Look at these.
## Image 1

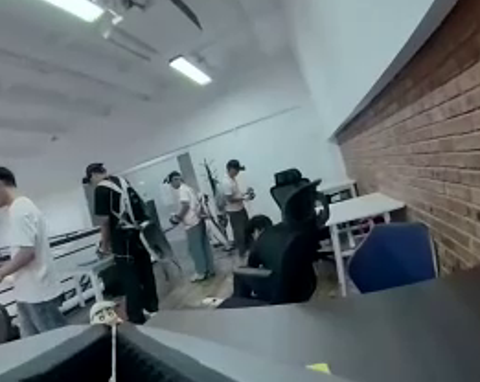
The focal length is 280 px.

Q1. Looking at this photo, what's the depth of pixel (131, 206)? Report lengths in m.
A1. 2.64 m.

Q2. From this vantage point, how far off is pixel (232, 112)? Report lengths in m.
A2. 5.81 m from the camera.

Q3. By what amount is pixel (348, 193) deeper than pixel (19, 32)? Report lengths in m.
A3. 2.63 m.

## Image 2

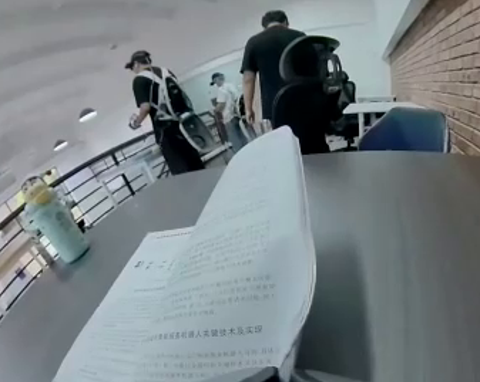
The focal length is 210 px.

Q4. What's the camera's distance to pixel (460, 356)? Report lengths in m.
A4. Around 0.07 m.

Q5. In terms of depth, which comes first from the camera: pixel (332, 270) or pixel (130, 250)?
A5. Pixel (332, 270) is nearer.

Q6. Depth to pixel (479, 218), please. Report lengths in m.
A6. Roughly 0.18 m from the viewpoint.

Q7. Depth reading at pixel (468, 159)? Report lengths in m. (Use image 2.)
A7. That's 0.35 m.

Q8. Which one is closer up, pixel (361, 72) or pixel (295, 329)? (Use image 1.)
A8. That's pixel (295, 329).

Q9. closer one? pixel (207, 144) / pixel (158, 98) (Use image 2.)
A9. Looks like pixel (158, 98).

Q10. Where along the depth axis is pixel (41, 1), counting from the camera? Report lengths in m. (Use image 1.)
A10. 2.02 m.

